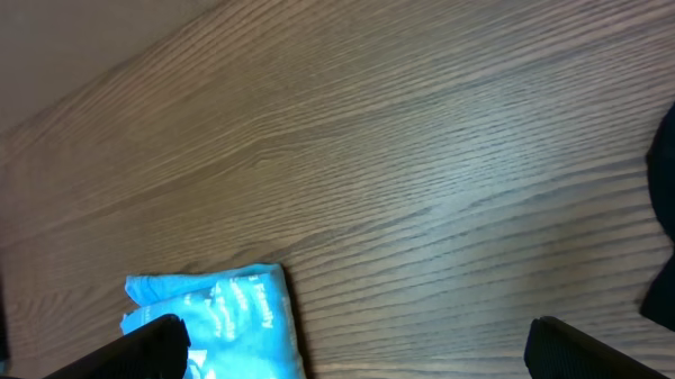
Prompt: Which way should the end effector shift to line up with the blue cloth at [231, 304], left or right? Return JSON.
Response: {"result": "left"}

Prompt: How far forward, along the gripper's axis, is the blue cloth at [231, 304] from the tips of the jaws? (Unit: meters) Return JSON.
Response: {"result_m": 0.192}

